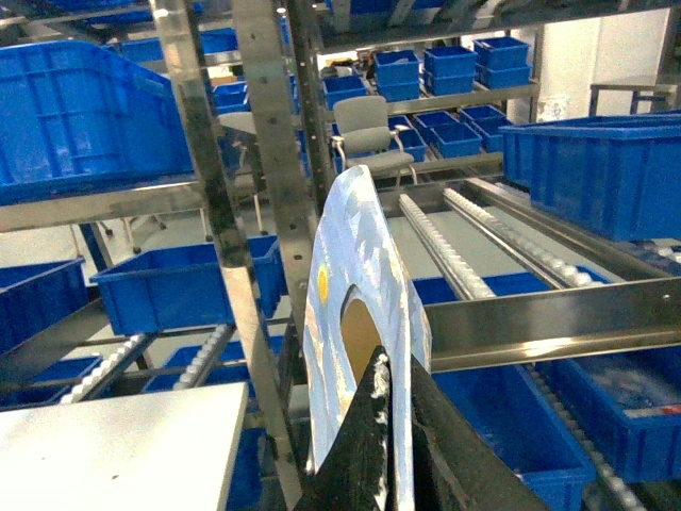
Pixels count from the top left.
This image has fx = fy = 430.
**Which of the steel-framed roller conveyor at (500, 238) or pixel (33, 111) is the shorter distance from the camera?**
Pixel (33, 111)

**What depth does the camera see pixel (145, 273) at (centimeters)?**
About 107.1 cm

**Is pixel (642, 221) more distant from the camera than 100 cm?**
No

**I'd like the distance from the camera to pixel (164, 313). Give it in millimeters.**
About 1117 mm

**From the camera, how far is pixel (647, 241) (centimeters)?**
About 67.6 cm

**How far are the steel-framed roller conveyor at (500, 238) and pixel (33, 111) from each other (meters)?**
About 0.809 m

